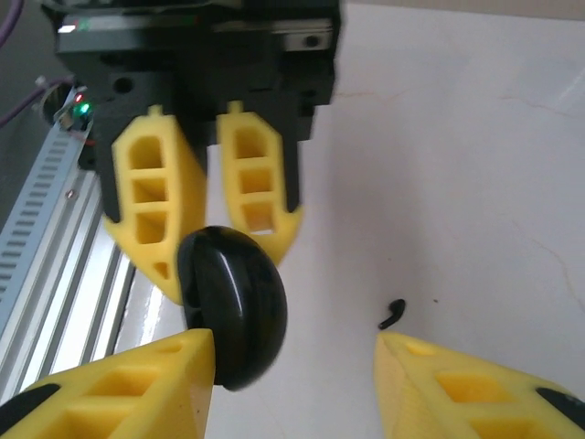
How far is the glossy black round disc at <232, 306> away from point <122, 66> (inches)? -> 3.5
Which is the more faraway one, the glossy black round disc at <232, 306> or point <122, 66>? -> point <122, 66>
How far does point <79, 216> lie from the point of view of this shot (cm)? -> 35.4
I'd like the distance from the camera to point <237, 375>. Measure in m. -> 0.093
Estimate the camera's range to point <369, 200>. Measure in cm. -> 37.5
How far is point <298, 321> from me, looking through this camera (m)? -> 0.314
